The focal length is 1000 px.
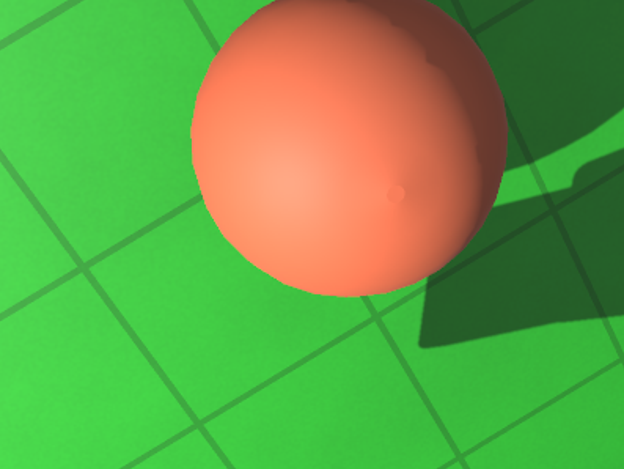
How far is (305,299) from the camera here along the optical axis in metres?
0.169

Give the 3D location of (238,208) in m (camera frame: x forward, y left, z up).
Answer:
(0.123, 0.009, 0.003)

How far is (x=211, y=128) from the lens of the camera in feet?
0.407

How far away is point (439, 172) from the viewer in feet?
0.387

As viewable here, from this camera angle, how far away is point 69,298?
159 mm

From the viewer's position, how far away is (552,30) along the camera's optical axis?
0.160m

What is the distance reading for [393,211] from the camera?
0.387 feet

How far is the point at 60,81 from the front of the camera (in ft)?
0.477

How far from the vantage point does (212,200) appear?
0.420 ft

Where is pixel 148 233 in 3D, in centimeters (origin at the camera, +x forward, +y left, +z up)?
(15.8, 2.6, 0.0)
